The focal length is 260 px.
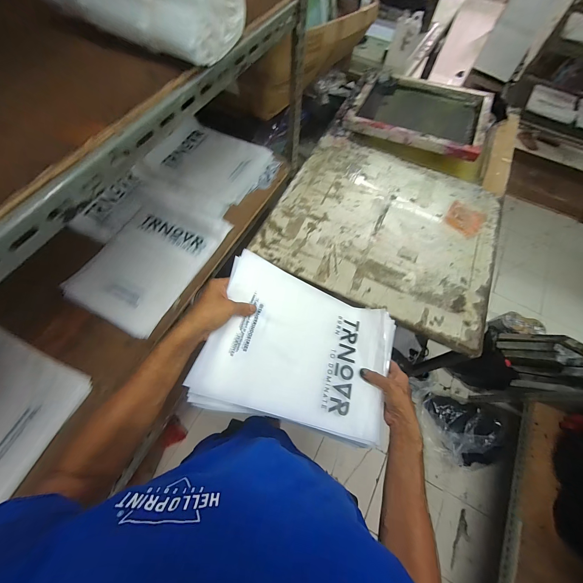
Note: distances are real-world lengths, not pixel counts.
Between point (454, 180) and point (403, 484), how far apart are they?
3.162ft

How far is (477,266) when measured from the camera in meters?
0.79

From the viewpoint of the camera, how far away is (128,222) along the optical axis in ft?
2.38

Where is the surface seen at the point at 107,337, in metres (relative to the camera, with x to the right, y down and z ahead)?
(-0.433, 0.108, 0.605)

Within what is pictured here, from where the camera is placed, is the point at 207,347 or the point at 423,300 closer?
the point at 207,347

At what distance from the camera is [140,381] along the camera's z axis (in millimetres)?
347

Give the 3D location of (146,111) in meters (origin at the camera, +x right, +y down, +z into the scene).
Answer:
(-0.202, -0.251, 0.358)

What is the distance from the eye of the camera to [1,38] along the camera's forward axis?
0.71 metres

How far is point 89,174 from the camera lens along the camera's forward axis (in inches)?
12.82

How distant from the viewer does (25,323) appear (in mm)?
579

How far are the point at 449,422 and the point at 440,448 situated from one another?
15.6 centimetres

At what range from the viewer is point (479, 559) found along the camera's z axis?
1064 mm

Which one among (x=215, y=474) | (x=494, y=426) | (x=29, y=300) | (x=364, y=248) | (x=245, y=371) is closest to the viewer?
(x=215, y=474)

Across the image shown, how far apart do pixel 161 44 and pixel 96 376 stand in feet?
2.06

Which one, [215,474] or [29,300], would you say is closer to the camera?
[215,474]

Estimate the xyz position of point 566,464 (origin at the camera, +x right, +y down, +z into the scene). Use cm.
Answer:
(92.9, 58.5, 86.5)

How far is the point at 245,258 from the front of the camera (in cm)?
46.5

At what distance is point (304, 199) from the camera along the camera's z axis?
2.834ft

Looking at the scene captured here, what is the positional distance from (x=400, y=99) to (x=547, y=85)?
4.199 ft

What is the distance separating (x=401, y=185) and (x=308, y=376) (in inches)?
30.61

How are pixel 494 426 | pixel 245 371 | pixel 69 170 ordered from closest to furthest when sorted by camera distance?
pixel 69 170
pixel 245 371
pixel 494 426

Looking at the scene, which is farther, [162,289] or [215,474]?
[162,289]

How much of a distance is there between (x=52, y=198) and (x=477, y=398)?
171.2cm
